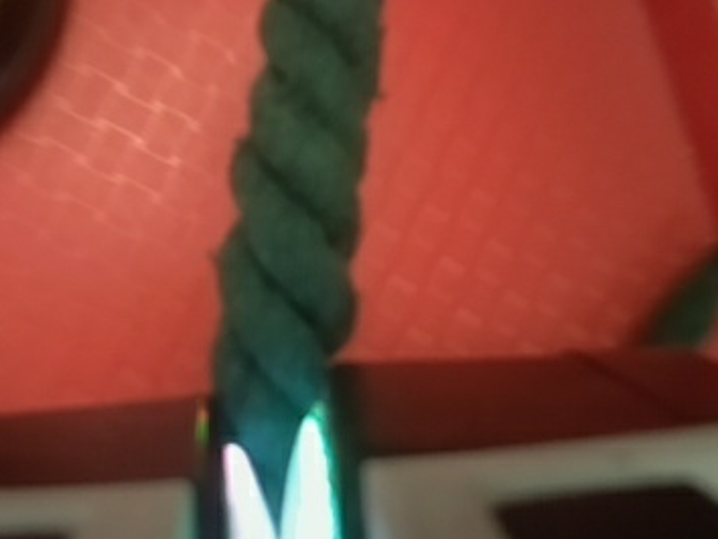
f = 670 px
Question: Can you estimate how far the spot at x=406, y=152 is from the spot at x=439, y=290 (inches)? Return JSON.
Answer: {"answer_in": 1}

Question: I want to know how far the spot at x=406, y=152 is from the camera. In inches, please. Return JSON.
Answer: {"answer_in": 5}

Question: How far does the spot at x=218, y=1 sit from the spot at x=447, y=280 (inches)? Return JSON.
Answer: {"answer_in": 3}

